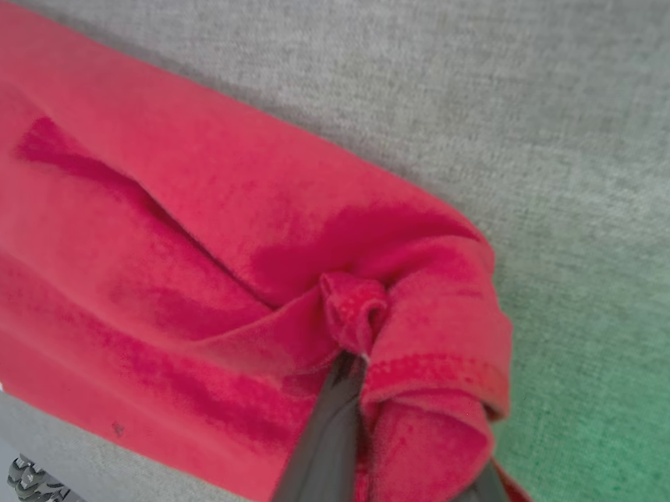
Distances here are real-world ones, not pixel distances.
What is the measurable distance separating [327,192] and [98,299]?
83 mm

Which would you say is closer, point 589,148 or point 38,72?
point 589,148

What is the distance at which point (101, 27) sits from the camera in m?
0.126

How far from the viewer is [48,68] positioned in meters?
0.124

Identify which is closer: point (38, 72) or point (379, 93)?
point (379, 93)

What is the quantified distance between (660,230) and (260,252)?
0.090 meters

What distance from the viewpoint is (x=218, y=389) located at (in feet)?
0.392

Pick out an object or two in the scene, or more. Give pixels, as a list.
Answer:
- red cloth (419, 353)

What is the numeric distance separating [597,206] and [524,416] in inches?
1.96

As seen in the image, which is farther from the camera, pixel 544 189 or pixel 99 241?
pixel 99 241

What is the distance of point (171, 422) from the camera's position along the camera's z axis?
0.419 ft

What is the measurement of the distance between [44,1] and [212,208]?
0.102 meters

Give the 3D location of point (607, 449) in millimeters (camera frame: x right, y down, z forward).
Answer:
(60, 44, 78)

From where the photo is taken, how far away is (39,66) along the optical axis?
0.413 feet

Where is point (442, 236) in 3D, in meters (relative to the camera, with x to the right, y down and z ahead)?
(0.023, -0.003, 0.082)

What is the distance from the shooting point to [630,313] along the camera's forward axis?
0.242 feet

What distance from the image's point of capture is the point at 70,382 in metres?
0.150

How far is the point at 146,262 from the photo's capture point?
0.117m
